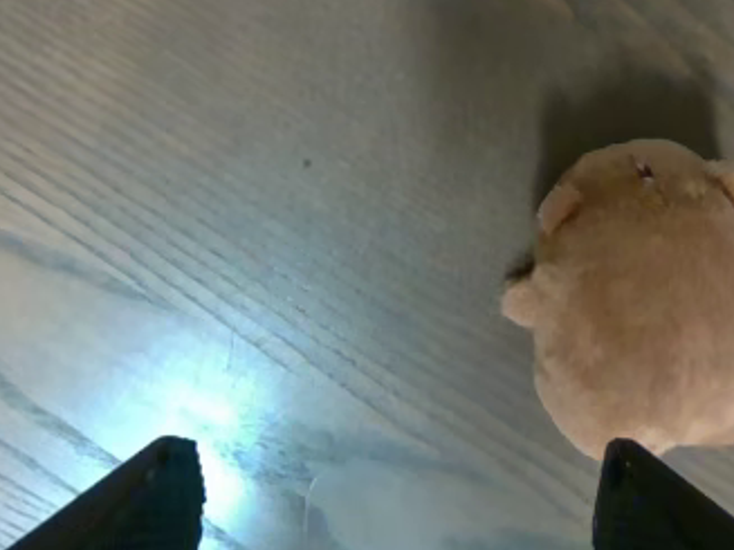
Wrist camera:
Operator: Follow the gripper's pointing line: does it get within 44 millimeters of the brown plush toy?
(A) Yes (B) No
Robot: B
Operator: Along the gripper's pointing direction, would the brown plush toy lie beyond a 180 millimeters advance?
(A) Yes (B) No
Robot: B
